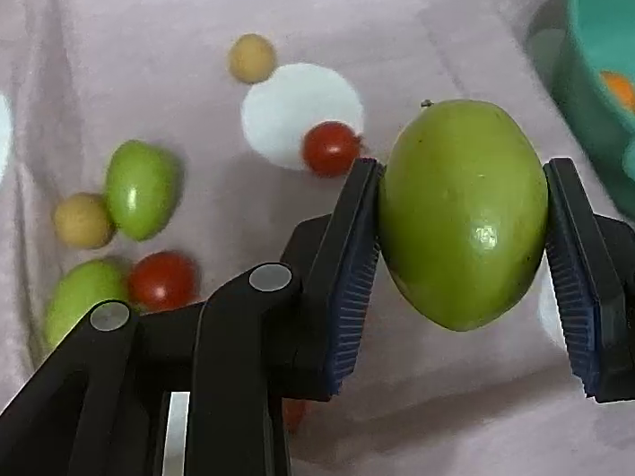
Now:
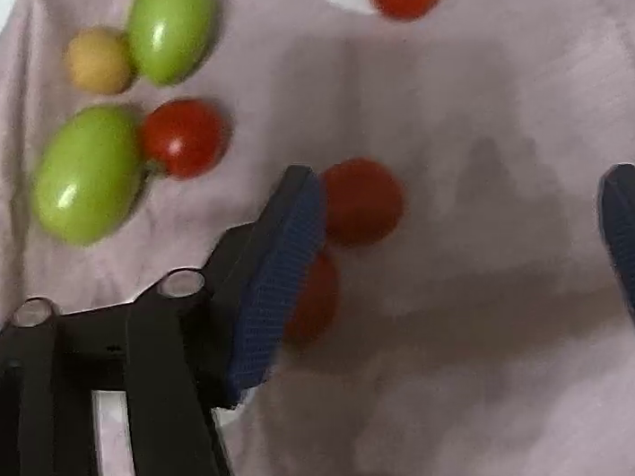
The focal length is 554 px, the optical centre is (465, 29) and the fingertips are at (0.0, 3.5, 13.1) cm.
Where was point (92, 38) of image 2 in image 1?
[77, 202]
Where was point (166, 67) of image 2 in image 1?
[142, 225]
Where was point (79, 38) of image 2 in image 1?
[65, 203]
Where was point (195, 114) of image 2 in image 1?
[172, 264]
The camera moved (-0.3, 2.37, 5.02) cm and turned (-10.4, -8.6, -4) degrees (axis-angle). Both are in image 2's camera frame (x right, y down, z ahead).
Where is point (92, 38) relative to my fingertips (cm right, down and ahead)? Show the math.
Same point in image 1: (77, 202)
Lens distortion: too large to triangulate
Estimated depth: about 17.1 cm
Right of the camera: about -13.8 cm
Down from the camera: about 0.3 cm
From the fingertips = (right, down, depth) - fingertips = (-13.8, 0.3, 17.1) - (0.0, 3.5, 13.1) = (-13.8, -3.2, 4.0) cm
Would the fingertips close on that exact spot? no
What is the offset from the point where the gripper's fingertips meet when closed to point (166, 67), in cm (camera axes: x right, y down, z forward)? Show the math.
Same point in image 1: (142, 225)
Lens distortion: too large to triangulate
Estimated depth: about 18.3 cm
Right of the camera: about -11.0 cm
Down from the camera: about 1.4 cm
From the fingertips = (right, down, depth) - fingertips = (-11.0, 1.4, 18.3) - (0.0, 3.5, 13.1) = (-11.0, -2.1, 5.2) cm
Would the fingertips close on that exact spot? no
